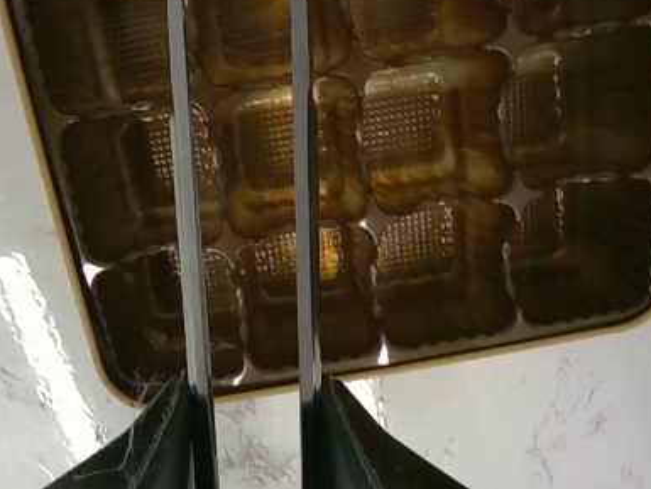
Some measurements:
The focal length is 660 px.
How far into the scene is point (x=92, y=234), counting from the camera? Around 19.0 centimeters.
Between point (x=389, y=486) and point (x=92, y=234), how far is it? Around 13.5 centimeters.
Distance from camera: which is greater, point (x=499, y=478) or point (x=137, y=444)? Point (x=499, y=478).
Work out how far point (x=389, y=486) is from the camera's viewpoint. Around 8.5 centimeters.
